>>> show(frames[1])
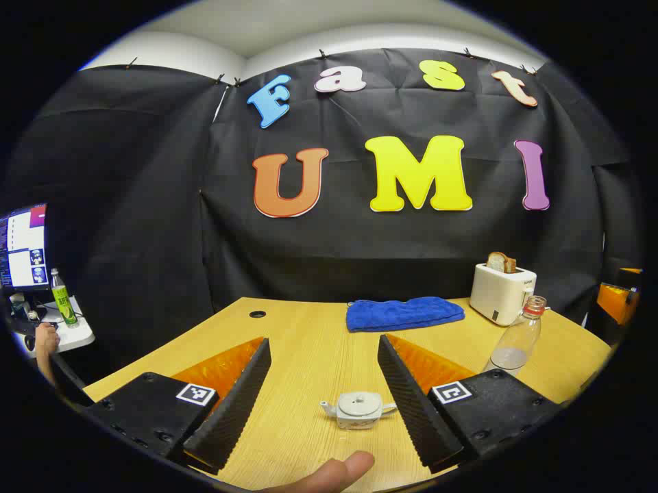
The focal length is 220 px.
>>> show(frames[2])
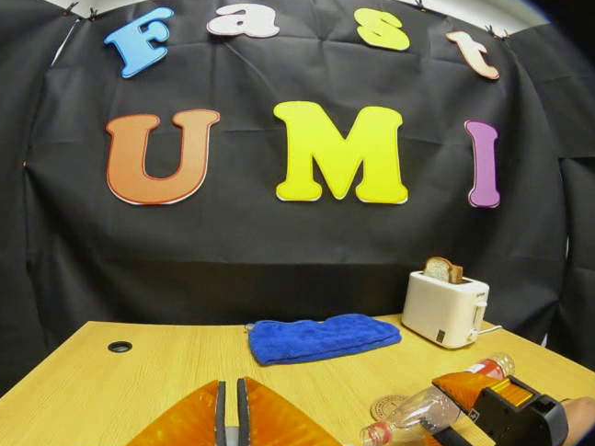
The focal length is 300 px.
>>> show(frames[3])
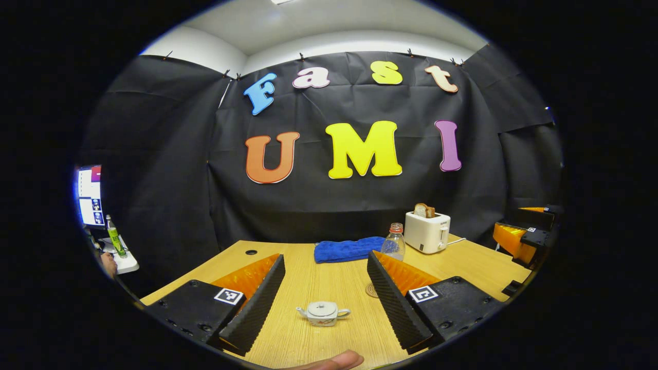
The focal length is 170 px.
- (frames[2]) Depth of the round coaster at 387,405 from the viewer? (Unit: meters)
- 0.353 metres
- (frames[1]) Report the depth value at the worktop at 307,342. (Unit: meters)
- 0.467 metres
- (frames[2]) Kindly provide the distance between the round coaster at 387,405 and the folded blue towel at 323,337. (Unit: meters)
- 0.231 metres
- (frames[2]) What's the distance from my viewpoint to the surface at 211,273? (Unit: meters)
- 0.651 metres
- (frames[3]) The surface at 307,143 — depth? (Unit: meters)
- 0.772 metres
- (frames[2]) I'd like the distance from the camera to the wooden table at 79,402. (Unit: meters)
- 0.256 metres
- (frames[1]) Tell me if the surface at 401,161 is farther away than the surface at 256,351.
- yes
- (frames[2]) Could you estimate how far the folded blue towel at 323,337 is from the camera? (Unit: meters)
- 0.560 metres
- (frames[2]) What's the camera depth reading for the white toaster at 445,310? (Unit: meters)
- 0.556 metres
